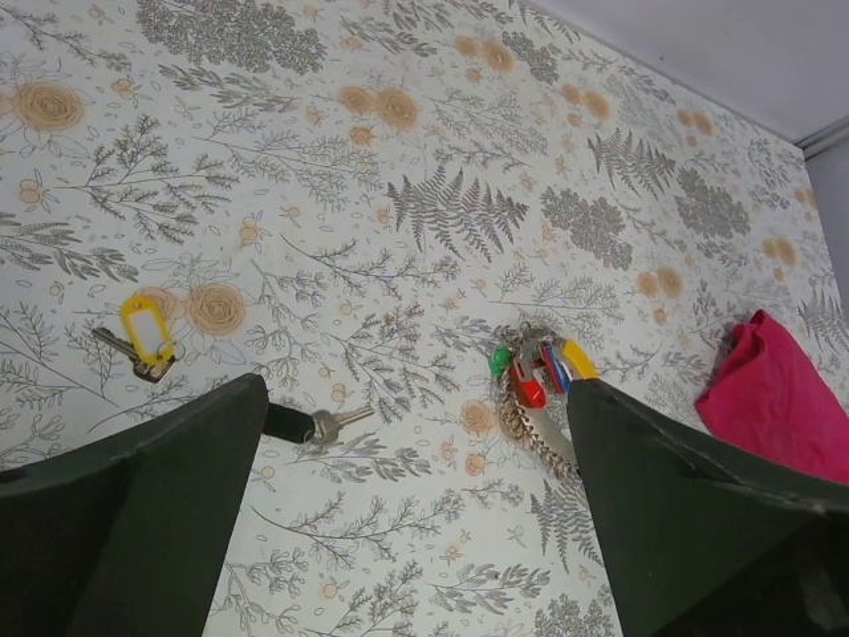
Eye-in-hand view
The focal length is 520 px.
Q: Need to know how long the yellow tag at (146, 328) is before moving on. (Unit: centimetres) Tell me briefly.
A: I'd put the yellow tag at (146, 328) at 4.9 cm.
